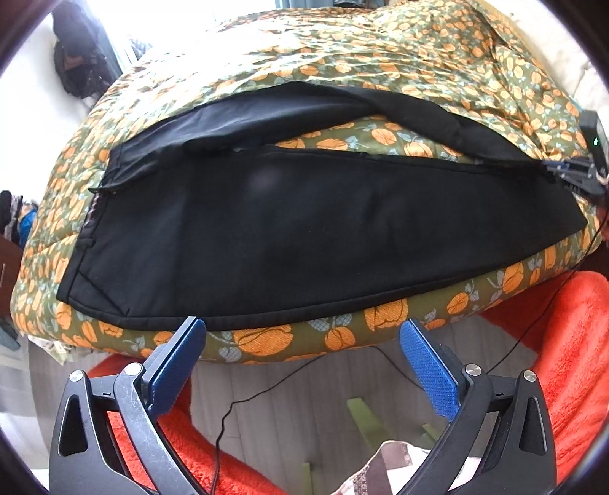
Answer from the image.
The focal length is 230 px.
olive quilt pixel:
(380,57)
depth to the spot at (225,343):
21.3 cm
line length the spot at (470,152) to the spot at (104,259):
56.4 cm
